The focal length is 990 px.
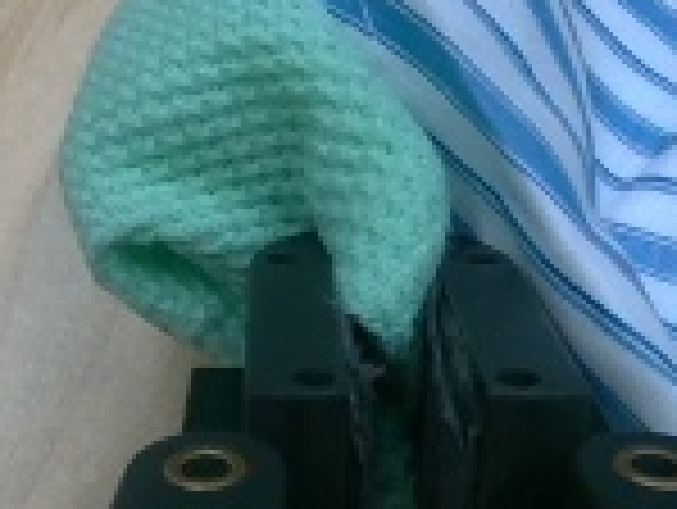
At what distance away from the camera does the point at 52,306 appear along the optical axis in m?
0.134

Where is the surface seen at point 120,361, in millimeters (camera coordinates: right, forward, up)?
(-29, 130, -14)

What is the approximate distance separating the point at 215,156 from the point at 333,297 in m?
0.020

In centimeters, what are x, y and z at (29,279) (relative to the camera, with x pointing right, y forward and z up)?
(-4.3, 13.6, -0.4)

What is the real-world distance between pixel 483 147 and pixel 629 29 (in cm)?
4.1

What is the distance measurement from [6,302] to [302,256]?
0.171ft

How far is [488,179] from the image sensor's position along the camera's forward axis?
0.343ft

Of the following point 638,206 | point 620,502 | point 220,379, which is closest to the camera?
point 620,502

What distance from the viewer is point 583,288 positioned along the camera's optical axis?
0.335 feet

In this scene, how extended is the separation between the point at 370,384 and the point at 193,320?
25 millimetres

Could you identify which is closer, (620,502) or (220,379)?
(620,502)

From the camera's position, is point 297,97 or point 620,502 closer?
point 620,502

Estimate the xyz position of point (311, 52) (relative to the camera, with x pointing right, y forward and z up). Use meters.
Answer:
(-0.003, 0.097, 0.019)

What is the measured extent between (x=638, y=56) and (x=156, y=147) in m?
0.065

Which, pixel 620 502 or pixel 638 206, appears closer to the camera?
pixel 620 502

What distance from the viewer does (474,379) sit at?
0.270 feet

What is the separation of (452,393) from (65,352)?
6.3 centimetres

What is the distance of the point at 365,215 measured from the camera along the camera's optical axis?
100 millimetres

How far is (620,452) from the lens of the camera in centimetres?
7.5

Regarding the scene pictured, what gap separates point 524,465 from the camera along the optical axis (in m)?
0.079

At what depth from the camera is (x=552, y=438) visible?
3.12 inches

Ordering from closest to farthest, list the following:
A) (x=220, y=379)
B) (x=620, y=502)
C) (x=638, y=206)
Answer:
(x=620, y=502) → (x=220, y=379) → (x=638, y=206)

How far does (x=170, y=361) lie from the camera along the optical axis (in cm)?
13.1
